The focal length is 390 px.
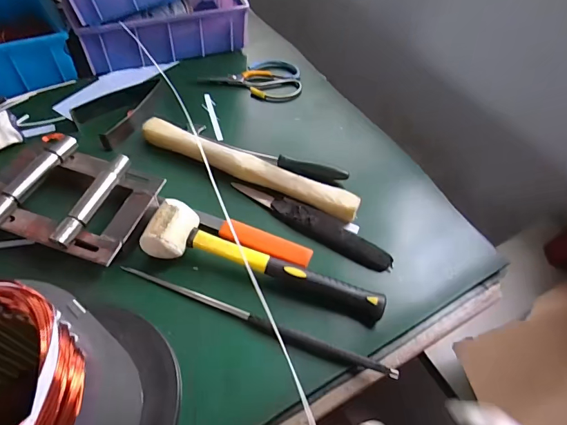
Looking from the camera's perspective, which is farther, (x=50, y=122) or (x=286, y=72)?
(x=286, y=72)

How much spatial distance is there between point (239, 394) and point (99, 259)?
21.2cm

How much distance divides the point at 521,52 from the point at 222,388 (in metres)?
0.827

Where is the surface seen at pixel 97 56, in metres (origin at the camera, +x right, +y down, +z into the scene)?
(-0.310, -0.261, 0.643)

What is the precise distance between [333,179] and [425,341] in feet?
0.795

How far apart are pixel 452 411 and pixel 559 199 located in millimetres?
550

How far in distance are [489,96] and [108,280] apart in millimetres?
846

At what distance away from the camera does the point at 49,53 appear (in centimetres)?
60.6

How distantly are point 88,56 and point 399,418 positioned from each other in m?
1.081

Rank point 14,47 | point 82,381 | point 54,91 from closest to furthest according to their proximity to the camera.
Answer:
point 82,381 → point 14,47 → point 54,91

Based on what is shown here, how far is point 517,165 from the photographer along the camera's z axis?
2.686ft

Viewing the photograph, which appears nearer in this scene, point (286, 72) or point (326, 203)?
point (326, 203)

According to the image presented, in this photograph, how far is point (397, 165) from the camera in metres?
0.600

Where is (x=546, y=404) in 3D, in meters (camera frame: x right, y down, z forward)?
(0.508, 0.371, 0.745)

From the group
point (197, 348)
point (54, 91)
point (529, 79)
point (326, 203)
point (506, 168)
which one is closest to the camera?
point (197, 348)

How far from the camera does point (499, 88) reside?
83.0cm

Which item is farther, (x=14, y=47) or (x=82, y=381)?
(x=14, y=47)

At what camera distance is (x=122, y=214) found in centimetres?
46.7

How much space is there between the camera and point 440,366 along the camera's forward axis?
57.3 centimetres

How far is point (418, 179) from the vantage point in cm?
57.8

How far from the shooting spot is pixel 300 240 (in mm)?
514

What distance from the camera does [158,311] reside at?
1.406 feet

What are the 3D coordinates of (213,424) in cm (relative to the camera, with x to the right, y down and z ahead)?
(-6.8, 20.5, 37.2)
